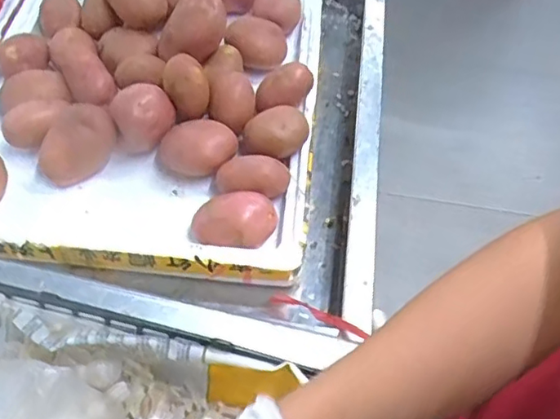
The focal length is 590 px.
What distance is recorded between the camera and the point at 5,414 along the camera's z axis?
32.5 centimetres

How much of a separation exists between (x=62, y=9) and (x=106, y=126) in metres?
0.33

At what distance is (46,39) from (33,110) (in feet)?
0.72

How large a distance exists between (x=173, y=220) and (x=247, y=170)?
0.377ft

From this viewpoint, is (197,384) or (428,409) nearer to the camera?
(428,409)

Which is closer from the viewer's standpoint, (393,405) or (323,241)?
(393,405)

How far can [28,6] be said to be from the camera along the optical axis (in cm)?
97.8

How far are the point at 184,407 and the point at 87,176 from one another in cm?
38.8

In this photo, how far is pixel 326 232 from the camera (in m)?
0.78

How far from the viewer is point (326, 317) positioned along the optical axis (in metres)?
0.63

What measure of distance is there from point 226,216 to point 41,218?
248 millimetres

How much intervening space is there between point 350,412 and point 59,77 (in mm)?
731

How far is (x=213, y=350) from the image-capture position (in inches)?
17.39

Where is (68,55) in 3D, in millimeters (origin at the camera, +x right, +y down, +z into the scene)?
(-296, -216, 828)

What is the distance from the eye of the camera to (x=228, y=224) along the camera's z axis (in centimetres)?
69.9

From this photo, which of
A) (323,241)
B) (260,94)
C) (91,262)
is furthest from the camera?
(260,94)

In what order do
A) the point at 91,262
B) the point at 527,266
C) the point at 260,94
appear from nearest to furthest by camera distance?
the point at 527,266 → the point at 91,262 → the point at 260,94

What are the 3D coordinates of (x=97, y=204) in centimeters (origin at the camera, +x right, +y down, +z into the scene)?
(-23.5, -0.7, 76.2)

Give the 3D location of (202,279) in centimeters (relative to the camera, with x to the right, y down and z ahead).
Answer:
(-9.4, 8.4, 70.9)

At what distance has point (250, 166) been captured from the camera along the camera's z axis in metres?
0.74

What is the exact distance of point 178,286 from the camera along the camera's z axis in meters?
0.71

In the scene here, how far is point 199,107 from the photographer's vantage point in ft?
2.64

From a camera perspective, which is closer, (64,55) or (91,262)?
(91,262)
